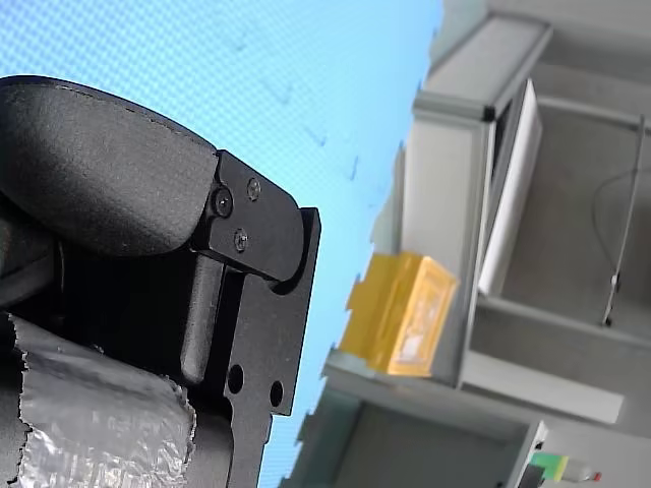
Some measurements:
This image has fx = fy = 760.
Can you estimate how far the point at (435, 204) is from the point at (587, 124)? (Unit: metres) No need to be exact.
~0.8 meters
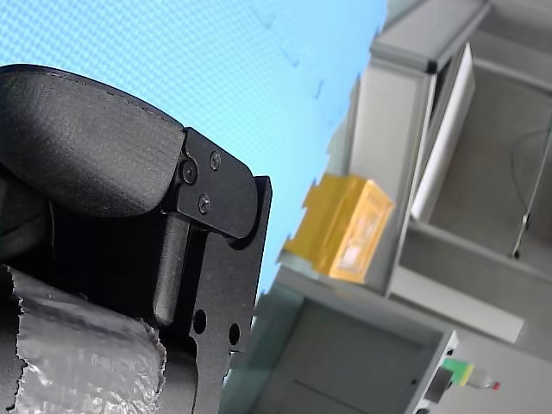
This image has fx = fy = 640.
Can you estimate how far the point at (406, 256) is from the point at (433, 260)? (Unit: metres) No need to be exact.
~0.1 meters
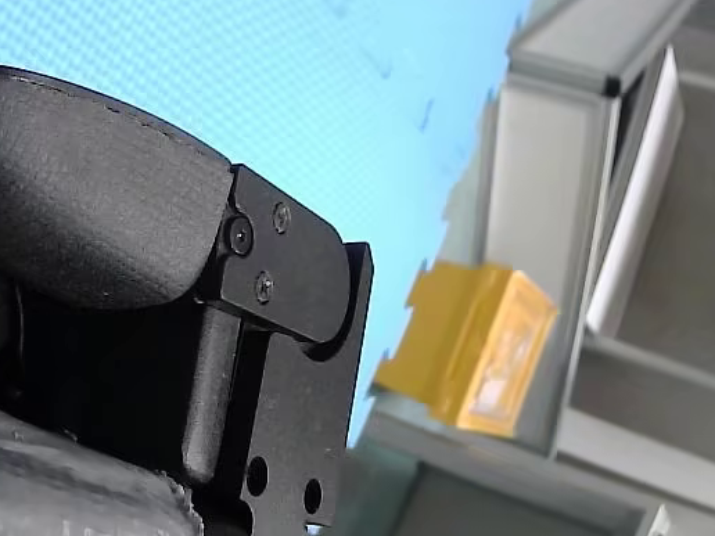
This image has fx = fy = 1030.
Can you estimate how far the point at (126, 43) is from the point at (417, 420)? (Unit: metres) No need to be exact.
~1.3 meters
